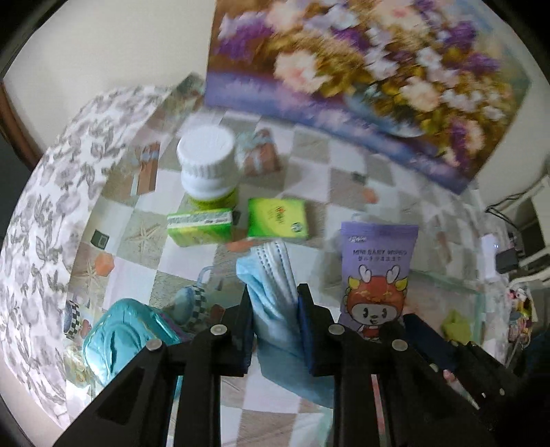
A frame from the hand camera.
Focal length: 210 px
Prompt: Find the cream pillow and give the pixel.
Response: I can't find the cream pillow in this picture.

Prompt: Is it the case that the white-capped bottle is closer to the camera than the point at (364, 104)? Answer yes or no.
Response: Yes.

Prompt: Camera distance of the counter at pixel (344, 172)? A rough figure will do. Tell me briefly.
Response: Roughly 30cm from the viewpoint.

